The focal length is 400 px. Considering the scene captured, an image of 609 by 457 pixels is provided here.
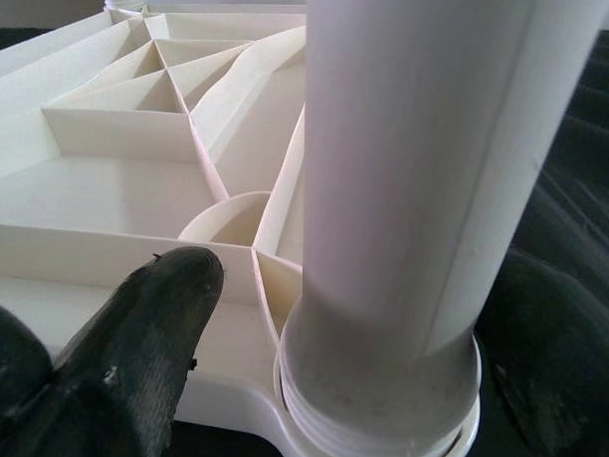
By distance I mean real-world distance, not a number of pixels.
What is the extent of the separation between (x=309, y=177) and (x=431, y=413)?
5.3cm

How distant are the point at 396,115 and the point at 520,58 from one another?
0.050ft

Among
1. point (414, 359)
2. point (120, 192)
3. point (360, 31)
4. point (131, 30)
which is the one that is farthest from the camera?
point (131, 30)

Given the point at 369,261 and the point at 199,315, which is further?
the point at 199,315

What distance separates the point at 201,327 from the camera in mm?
86

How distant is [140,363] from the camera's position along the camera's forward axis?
0.062 meters

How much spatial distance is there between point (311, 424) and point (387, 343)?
2.8cm

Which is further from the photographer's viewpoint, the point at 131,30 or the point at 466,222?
the point at 131,30

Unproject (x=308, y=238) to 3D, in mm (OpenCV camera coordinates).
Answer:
(1, 2, 67)

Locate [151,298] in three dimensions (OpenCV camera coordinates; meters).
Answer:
(-0.026, 0.012, 0.068)

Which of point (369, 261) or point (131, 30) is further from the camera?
point (131, 30)

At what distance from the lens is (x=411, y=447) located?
7.8 cm

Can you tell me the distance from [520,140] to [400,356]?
0.136ft

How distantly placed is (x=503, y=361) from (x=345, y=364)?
0.029 m

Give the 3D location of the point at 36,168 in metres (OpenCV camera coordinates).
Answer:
(-0.172, -0.038, 0.253)

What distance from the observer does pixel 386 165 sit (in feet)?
0.174

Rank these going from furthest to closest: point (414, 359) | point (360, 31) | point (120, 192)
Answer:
1. point (120, 192)
2. point (414, 359)
3. point (360, 31)

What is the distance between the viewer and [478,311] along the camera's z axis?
7.2 centimetres

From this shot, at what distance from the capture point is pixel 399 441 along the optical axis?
3.04 inches

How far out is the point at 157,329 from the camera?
67mm

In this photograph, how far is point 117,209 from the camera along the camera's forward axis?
226mm

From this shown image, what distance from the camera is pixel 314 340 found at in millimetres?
78
